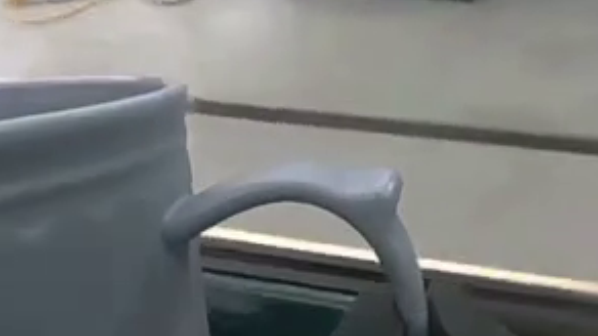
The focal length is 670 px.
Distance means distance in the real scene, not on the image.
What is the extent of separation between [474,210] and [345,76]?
68.3cm

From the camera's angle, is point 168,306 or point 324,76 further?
point 324,76

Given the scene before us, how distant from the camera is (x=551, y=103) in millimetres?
1855

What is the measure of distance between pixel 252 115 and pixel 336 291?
1643 millimetres

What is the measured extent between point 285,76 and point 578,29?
39.29 inches

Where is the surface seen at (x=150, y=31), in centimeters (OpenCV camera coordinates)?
(-50.3, -46.4, 234.0)

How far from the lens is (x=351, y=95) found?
195.3 cm

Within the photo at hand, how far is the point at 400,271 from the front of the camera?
0.297ft

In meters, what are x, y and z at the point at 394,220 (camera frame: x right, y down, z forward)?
(0.013, 0.007, 0.091)

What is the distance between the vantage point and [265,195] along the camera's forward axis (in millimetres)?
93

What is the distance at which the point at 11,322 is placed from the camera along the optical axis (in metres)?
0.082

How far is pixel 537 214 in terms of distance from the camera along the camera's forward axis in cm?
150.4

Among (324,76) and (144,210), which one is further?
(324,76)

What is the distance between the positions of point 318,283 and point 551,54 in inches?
78.27

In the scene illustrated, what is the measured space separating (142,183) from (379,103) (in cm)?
185.1

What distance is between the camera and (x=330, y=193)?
0.090 metres

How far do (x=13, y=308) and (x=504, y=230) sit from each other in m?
1.481

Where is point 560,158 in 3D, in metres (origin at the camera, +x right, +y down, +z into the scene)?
(0.669, -0.023, 1.661)

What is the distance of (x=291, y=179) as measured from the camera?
0.093 m

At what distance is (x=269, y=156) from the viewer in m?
1.753
